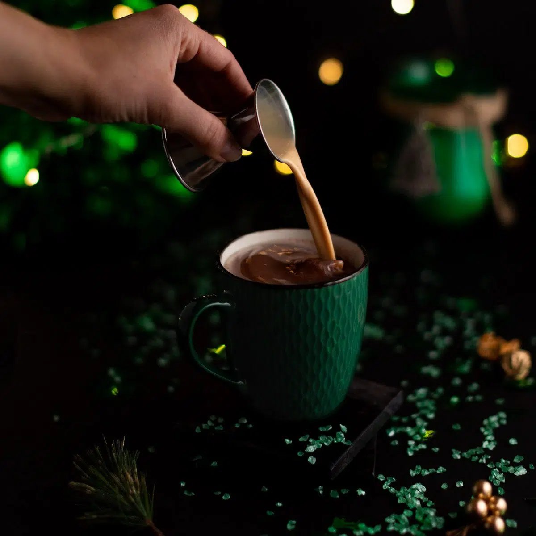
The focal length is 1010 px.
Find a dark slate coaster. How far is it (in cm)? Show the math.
Pixel: (284, 456)
Edge pixels: (197, 451), (399, 406)
Apparent size = sqrt((399 - 197)**2 + (451 - 406)**2) = 207 px
Physical size ~ 12.5 cm
Distance from the camera = focal length * physical size / apparent size = 1010 * 12.5 / 207 = 61.0 cm
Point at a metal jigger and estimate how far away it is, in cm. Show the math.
Pixel: (246, 131)
Edge pixels: (172, 169), (289, 108)
Apparent size = sqrt((289 - 172)**2 + (169 - 108)**2) = 132 px
Physical size ~ 7.9 cm
Distance from the camera = focal length * physical size / apparent size = 1010 * 7.9 / 132 = 60.4 cm
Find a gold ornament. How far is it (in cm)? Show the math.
Pixel: (517, 364)
Edge pixels: (502, 367), (531, 361)
Apparent size = sqrt((531 - 502)**2 + (367 - 361)**2) = 30 px
Physical size ~ 2.0 cm
Distance from the camera = focal length * physical size / apparent size = 1010 * 2.0 / 30 = 67.3 cm
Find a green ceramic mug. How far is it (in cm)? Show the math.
Pixel: (287, 332)
Edge pixels: (259, 232), (311, 418)
Apparent size = sqrt((311 - 259)**2 + (418 - 232)**2) = 193 px
Physical size ~ 11.3 cm
Distance from the camera = focal length * physical size / apparent size = 1010 * 11.3 / 193 = 59.1 cm
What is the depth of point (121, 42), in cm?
56.9
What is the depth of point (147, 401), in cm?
67.6
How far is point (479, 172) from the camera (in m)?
0.869
